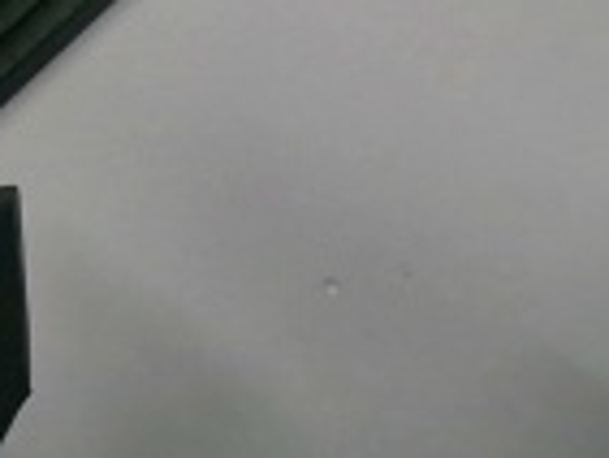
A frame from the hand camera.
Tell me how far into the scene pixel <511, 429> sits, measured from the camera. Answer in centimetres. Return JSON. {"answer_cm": 12}
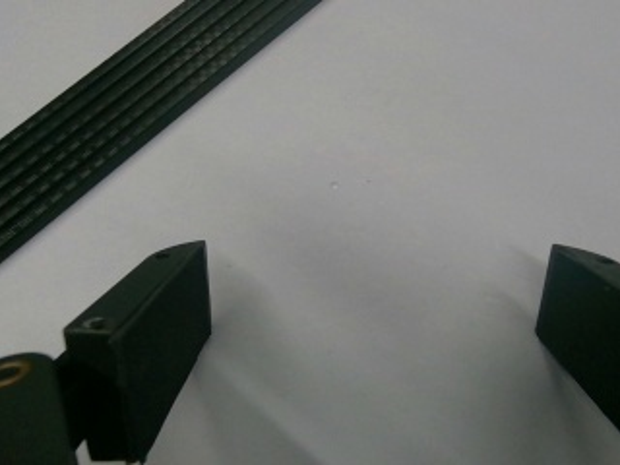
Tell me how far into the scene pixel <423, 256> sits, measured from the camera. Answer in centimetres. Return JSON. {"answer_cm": 11}
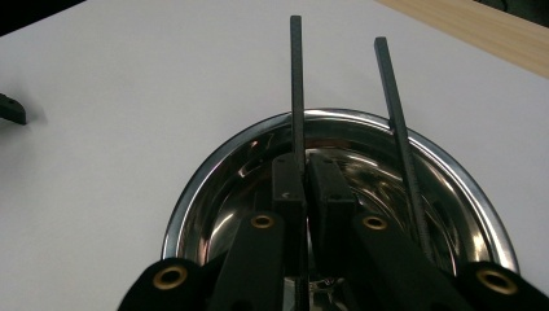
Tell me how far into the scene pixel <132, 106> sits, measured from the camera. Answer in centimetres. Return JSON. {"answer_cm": 24}
